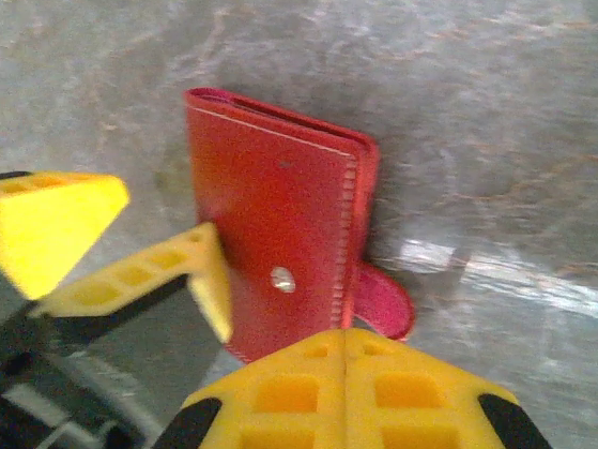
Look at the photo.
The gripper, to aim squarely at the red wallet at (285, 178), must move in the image up.
